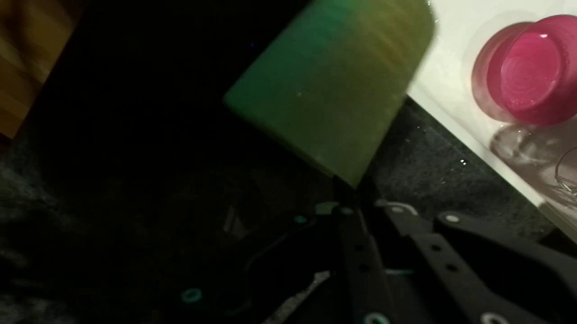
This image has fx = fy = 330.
> Verify: the spot at (507, 119) has smaller depth from the camera than the spot at (377, 302).
no
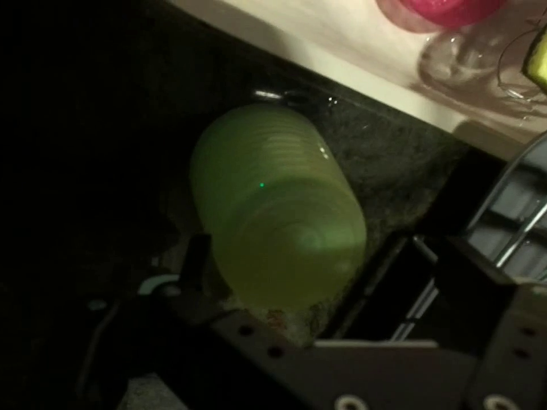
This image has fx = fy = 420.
> Verify: the spot at (163, 124) has smaller depth from the camera than the spot at (321, 189).
no
